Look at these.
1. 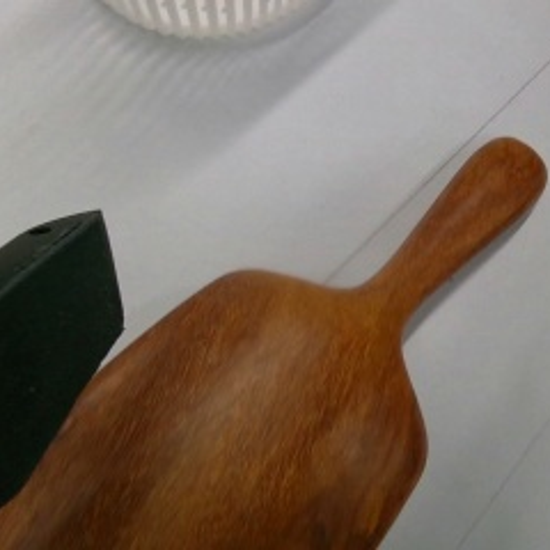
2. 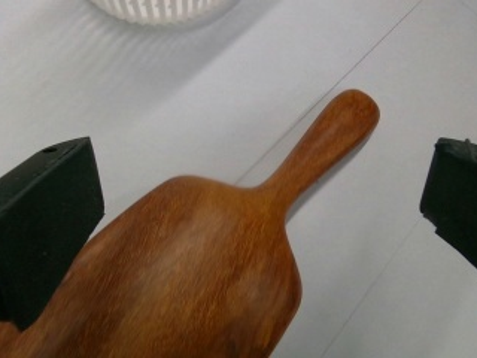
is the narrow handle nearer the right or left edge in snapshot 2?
right
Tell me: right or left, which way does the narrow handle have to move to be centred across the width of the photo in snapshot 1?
left
